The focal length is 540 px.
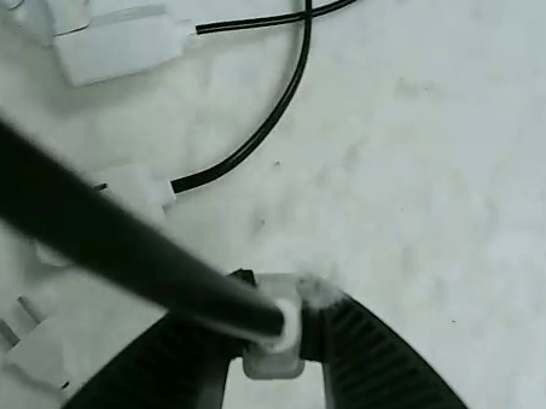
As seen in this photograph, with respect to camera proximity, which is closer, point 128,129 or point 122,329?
point 122,329

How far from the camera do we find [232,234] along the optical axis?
0.223m

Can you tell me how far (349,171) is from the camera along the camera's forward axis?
8.90 inches

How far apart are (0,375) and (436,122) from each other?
0.664ft

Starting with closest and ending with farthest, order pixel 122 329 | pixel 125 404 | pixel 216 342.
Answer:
pixel 125 404 → pixel 216 342 → pixel 122 329

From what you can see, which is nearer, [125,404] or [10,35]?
[125,404]

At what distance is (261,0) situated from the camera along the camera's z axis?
0.254 meters

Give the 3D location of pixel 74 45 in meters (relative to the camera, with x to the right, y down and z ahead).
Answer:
(-0.078, -0.063, 0.223)

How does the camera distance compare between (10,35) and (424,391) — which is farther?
(10,35)

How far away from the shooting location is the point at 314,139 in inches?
9.13

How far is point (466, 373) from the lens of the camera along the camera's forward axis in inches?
7.82

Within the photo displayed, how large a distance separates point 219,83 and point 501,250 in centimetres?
13.9

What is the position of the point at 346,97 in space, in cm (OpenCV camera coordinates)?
(3.2, -4.7, 23.6)

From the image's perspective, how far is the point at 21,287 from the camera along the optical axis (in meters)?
0.226

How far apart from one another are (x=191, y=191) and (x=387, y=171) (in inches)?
3.24

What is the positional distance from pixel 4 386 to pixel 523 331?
200 millimetres

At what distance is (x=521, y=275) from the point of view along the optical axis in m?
0.207

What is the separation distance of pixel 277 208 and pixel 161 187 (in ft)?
0.163

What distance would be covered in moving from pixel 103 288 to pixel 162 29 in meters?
0.109

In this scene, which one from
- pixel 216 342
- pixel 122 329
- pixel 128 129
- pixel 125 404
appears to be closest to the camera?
pixel 125 404

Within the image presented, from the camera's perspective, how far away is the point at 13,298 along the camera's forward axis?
22.5 centimetres

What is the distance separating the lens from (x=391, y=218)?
0.218 m

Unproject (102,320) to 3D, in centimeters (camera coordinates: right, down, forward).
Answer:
(-6.7, 4.6, 21.9)
